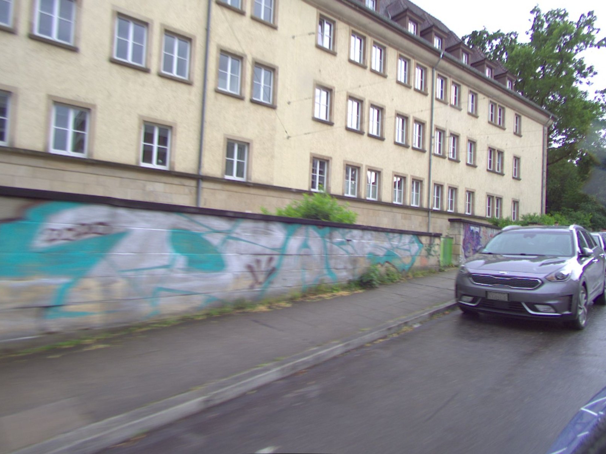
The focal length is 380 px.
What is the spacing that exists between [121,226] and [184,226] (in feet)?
2.80

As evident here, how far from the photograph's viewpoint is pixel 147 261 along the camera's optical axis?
4.76 metres

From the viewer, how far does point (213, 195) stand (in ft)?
54.2

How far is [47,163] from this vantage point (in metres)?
12.8

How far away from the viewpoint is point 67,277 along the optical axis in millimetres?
4094

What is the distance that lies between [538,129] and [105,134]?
37591mm

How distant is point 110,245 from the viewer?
14.5 ft

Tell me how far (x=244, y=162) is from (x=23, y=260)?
14446 millimetres

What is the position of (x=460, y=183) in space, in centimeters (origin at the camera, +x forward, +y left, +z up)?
(2839, -1174, 310)

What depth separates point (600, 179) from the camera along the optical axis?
160 ft

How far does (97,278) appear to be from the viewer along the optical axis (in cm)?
431

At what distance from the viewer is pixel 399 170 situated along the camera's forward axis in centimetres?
2424

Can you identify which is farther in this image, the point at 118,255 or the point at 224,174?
the point at 224,174

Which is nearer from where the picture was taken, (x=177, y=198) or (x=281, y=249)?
(x=281, y=249)

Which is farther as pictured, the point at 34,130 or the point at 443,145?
the point at 443,145

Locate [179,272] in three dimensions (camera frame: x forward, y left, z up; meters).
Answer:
(5.11, 1.70, -0.60)

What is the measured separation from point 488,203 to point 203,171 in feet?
79.2

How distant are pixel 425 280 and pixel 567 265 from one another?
13.0ft

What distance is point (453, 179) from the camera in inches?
1098

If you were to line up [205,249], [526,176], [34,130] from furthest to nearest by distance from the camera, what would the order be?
[526,176], [34,130], [205,249]

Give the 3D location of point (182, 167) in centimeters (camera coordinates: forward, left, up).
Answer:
(1575, 510, 245)

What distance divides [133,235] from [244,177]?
43.8 ft

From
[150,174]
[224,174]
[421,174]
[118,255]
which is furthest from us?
[421,174]
